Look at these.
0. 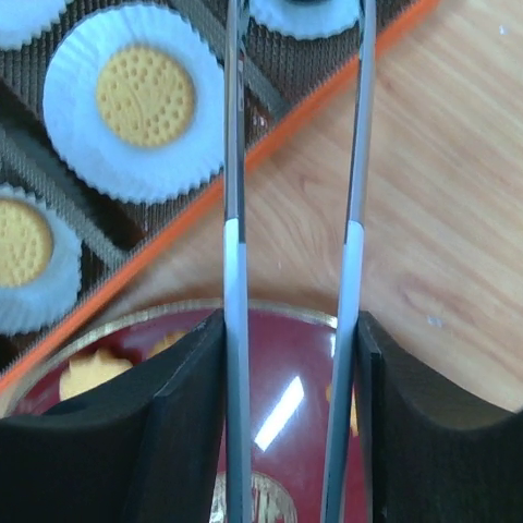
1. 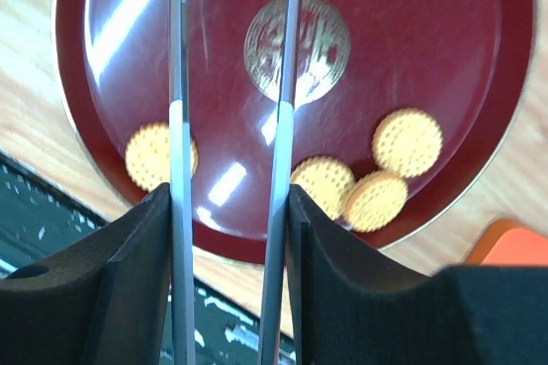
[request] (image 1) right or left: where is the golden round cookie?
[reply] Right.
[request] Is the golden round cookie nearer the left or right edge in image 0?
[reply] Left.
